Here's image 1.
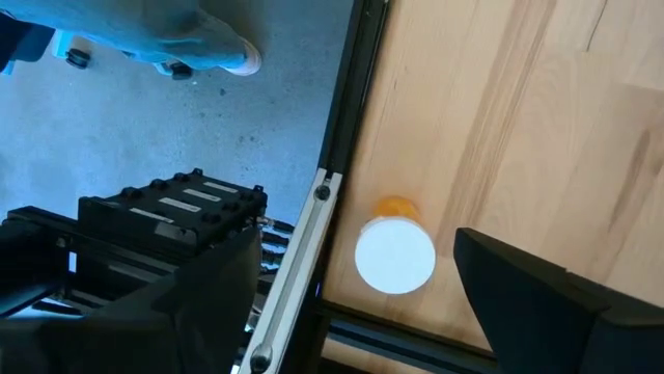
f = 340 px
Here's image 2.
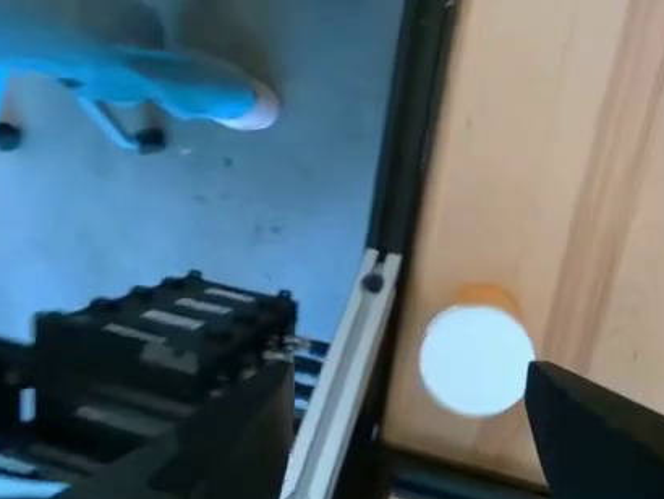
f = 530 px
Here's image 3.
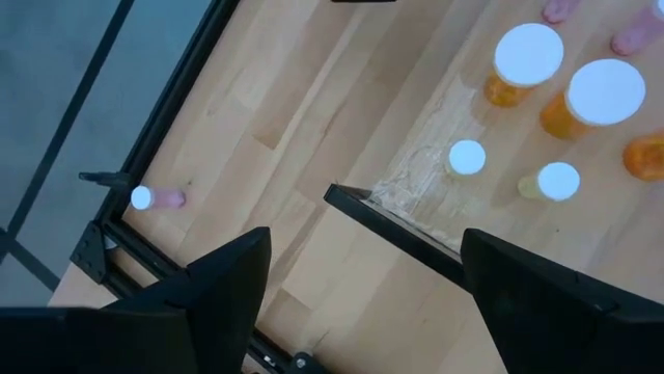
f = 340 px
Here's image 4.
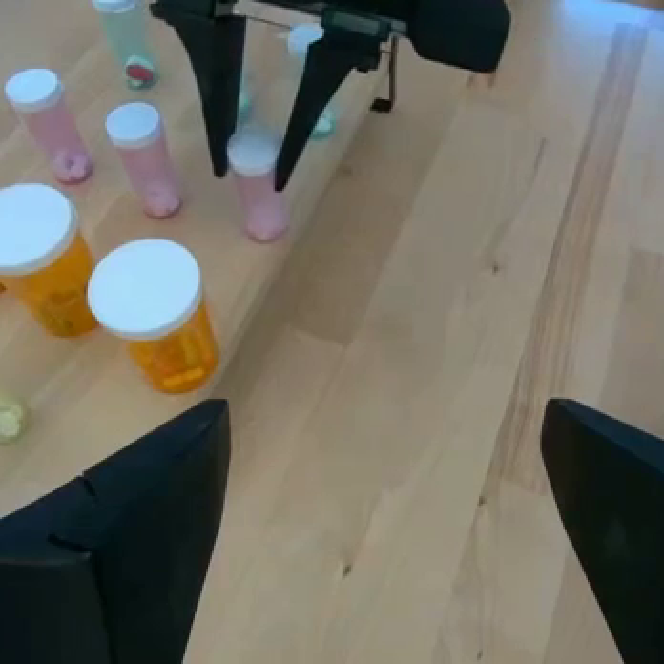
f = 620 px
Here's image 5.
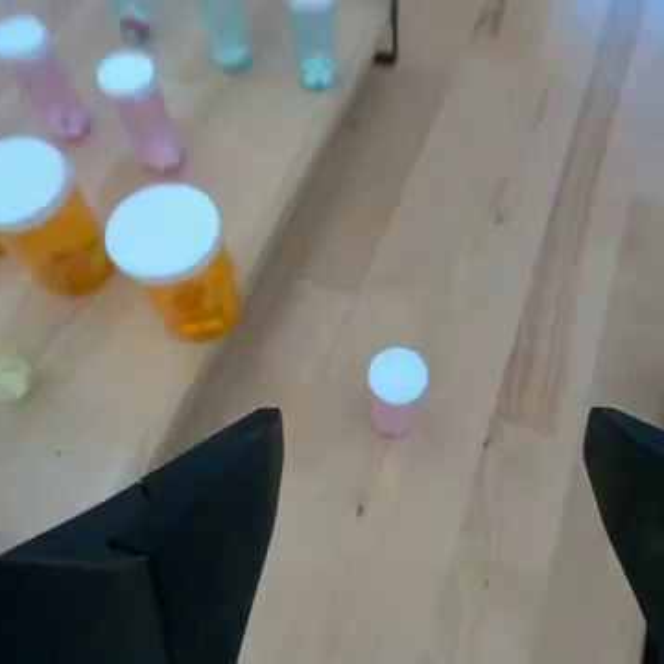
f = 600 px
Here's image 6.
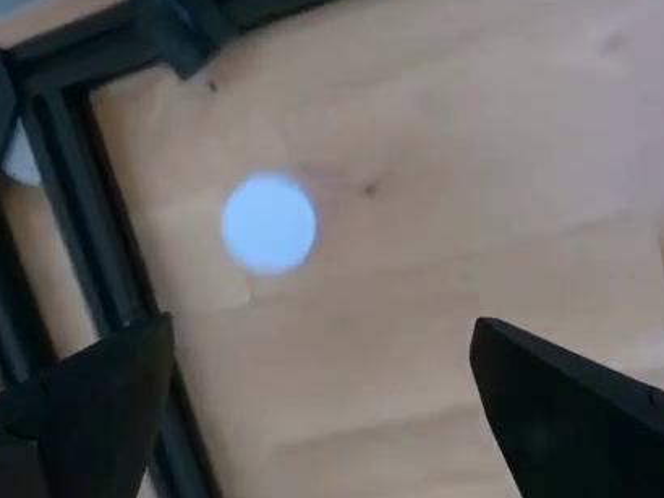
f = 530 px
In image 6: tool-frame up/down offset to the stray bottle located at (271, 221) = Up 15 mm.
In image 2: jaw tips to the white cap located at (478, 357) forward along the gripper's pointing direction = 86 mm.
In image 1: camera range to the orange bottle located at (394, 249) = 186 mm.
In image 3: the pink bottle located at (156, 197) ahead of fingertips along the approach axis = 258 mm.
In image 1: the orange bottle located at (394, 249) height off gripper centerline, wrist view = Down 43 mm.
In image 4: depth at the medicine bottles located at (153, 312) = 242 mm.
